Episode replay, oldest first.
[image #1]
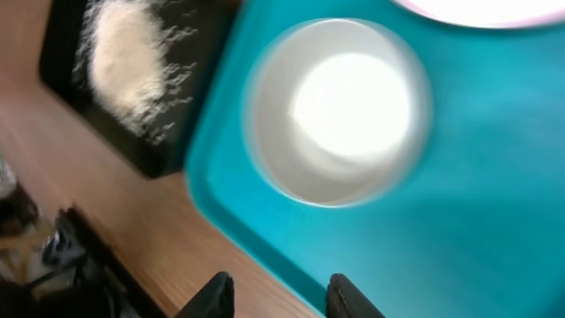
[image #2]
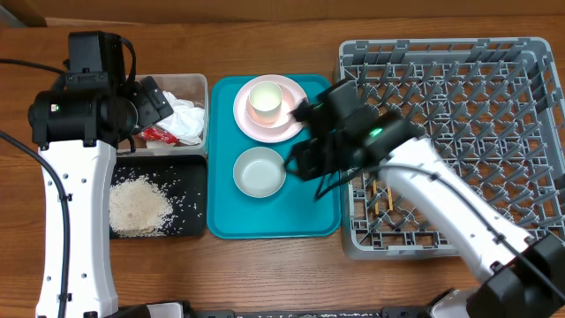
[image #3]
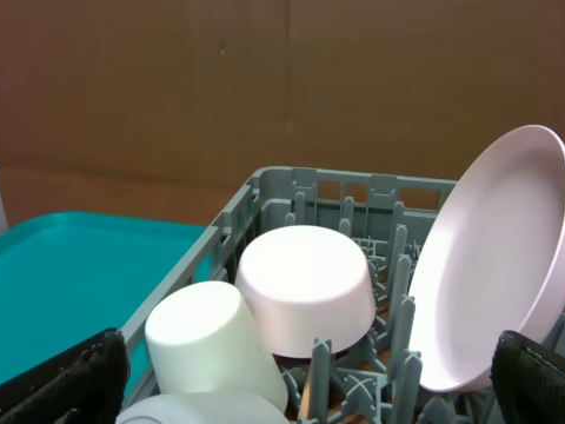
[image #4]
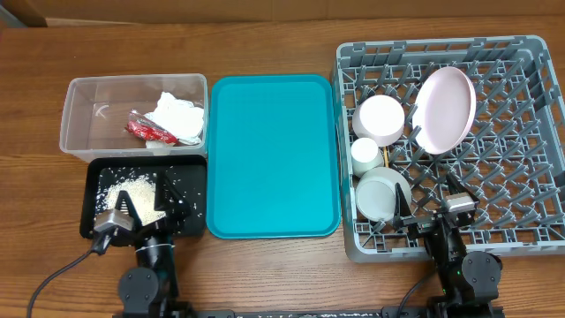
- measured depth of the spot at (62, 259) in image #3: 19 inches
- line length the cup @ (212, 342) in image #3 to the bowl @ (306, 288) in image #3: 3 inches
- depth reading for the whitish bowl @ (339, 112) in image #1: 10 inches
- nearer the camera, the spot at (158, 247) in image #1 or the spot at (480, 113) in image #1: the spot at (480, 113) in image #1
